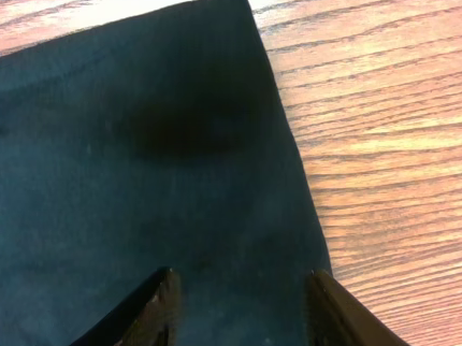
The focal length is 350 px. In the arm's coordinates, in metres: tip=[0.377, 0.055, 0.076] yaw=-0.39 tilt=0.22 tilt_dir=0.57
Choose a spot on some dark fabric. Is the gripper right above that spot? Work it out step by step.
Dark fabric: pixel (100, 166)
Where the gripper would land: (220, 187)
Offset right in the image ≈ -0.058 m
Offset up in the image ≈ 0.012 m
Image right, in the arm's axes = (cos(yaw), sin(yaw)) = (cos(-0.39), sin(-0.39)) = (0.925, -0.380)
Image up, in the arm's axes = (-sin(yaw), cos(yaw)) = (0.380, 0.925)
Move = offset right × image right + offset up × image up = -0.058 × (0.925, -0.380) + 0.012 × (0.380, 0.925) = (-0.049, 0.033) m
Goal = tip + move = (0.377, 0.055) + (-0.049, 0.033) = (0.328, 0.088) m
Length of the move = √((-0.049)² + 0.033²) = 0.059 m
Lined up (within 0.02 m)? 0.059 ≥ 0.02, so no
